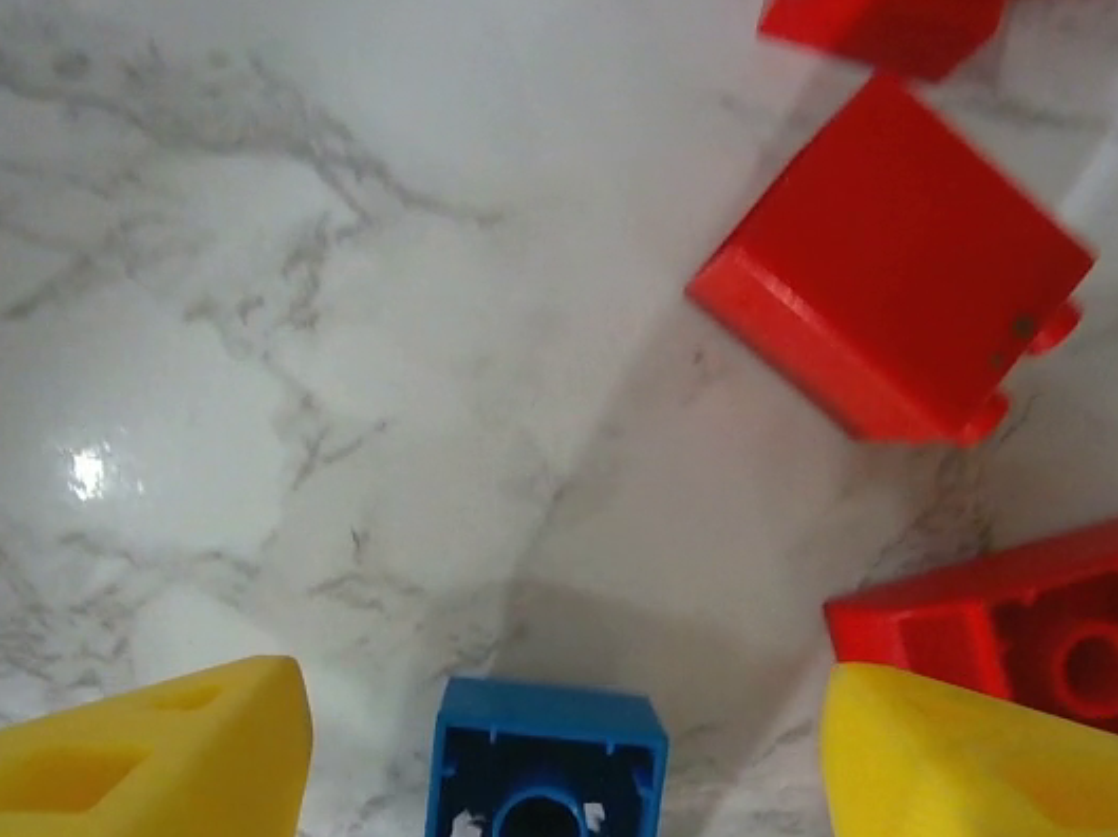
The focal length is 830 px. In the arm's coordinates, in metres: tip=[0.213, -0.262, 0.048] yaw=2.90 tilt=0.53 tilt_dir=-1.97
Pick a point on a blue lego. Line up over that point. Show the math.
Blue lego: at (548, 774)
Spot straight below the gripper: (544, 627)
Gap right in the image: about -0.002 m
Gap up in the image: about -0.015 m
Image right, in the arm's axes = (cos(yaw), sin(yaw)) = (cos(2.90), sin(2.90)) = (-0.971, 0.239)
Image up, in the arm's axes = (-sin(yaw), cos(yaw)) = (-0.239, -0.971)
Move = gap right * image right + gap up * image up = -0.002 * (-0.971, 0.239) + (-0.015) * (-0.239, -0.971) = (0.006, 0.014) m
Target = tip + move = (0.213, -0.262) + (0.006, 0.014) = (0.219, -0.248) m
Distance to move = sqrt(0.006^2 + 0.014^2) = 0.015 m
Lined up before moving (within 0.02 m)? 0.015 < 0.02, so yes
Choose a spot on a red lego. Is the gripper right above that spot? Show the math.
Red lego: at (890, 273)
Spot straight below the gripper: (544, 627)
Gap right in the image: about 0.042 m
Gap up in the image: about 0.052 m
Image right, in the arm's axes = (cos(yaw), sin(yaw)) = (cos(2.90), sin(2.90)) = (-0.971, 0.239)
Image up, in the arm's axes = (-sin(yaw), cos(yaw)) = (-0.239, -0.971)
Move = gap right * image right + gap up * image up = 0.042 * (-0.971, 0.239) + 0.052 * (-0.239, -0.971) = (-0.053, -0.040) m
Target = tip + move = (0.213, -0.262) + (-0.053, -0.040) = (0.160, -0.302) m
Distance to move = sqrt((-0.053)^2 + (-0.040)^2) = 0.066 m
Lined up (within 0.02 m)? 0.066 >= 0.02, so no
